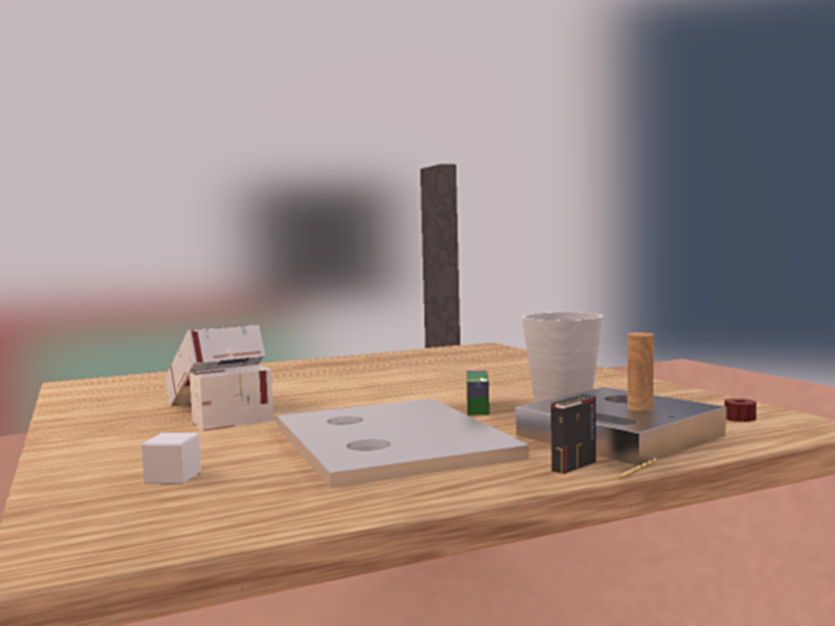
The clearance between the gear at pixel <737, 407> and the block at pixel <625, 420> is 5.6 cm.
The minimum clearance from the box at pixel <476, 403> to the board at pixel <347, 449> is 2.1 cm.
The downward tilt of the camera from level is 5°.
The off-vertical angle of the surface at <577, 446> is 0°.
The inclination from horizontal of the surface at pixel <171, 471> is 90°.
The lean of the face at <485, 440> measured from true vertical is 90°.
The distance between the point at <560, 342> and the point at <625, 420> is 15.5 cm.
